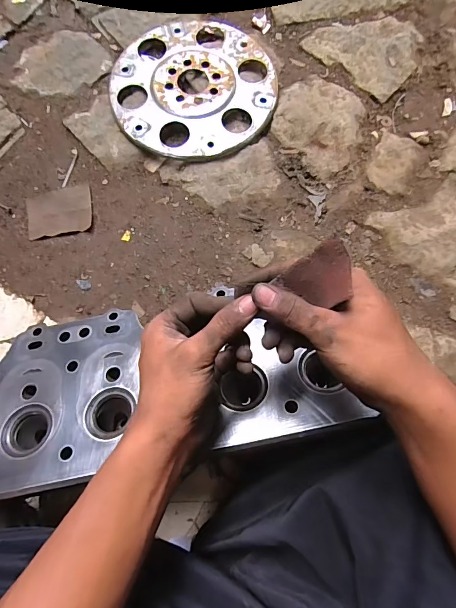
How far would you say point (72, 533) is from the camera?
25.1cm

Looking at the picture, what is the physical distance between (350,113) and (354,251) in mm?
224

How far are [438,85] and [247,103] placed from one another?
1.105 feet

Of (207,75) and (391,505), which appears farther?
(207,75)

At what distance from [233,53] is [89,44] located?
0.783ft

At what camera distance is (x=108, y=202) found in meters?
0.577

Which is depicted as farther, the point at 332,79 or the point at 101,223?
the point at 332,79

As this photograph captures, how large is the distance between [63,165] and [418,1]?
681 millimetres

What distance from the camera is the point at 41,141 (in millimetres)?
595

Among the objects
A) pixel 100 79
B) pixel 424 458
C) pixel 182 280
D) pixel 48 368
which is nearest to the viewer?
pixel 424 458

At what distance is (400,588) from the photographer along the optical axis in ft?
0.931

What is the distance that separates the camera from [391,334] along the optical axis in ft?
0.822

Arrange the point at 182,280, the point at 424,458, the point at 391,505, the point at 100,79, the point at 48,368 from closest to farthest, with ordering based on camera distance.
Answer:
the point at 424,458, the point at 391,505, the point at 48,368, the point at 182,280, the point at 100,79

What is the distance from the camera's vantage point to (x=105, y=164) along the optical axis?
1.921 feet

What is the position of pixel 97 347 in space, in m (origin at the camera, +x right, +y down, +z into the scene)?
(-0.140, 0.047, 0.407)

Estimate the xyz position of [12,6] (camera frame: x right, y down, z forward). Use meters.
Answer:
(-0.356, -0.492, 0.628)

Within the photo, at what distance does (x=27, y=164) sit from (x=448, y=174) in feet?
2.136

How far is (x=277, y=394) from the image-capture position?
358mm

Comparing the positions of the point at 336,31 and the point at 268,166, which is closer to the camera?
the point at 268,166

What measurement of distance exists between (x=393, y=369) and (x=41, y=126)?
0.625 m

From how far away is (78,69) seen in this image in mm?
614

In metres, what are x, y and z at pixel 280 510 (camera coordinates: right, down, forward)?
(0.048, 0.188, 0.346)

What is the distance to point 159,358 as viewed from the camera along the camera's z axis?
0.280 metres
